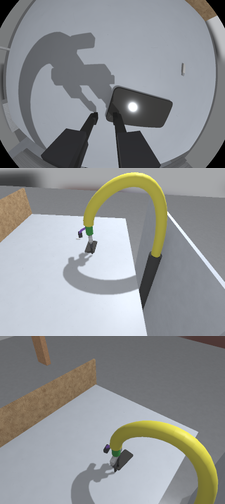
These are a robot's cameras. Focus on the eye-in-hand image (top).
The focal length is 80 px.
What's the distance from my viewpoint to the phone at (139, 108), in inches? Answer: approx. 5.4 inches
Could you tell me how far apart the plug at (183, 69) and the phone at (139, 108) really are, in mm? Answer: approx. 154 millimetres
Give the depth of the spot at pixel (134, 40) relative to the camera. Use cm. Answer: approx. 13.5 centimetres
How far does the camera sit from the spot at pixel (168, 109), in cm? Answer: approx. 14.1 centimetres
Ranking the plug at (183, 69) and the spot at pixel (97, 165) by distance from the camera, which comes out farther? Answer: the spot at pixel (97, 165)
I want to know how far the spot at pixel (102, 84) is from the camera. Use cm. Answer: approx. 14.0 centimetres
